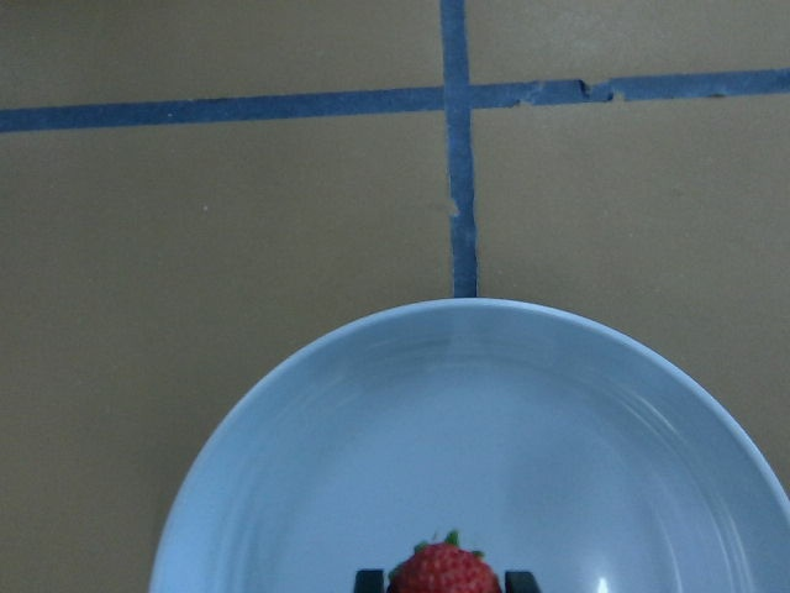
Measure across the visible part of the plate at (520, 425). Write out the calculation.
True size ~ 16.9 cm
Edges: (205, 445), (753, 445)
Size in pixels = 753 - 205 = 548 px
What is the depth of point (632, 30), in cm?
22.0
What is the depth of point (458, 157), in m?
0.217
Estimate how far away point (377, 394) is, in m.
0.198
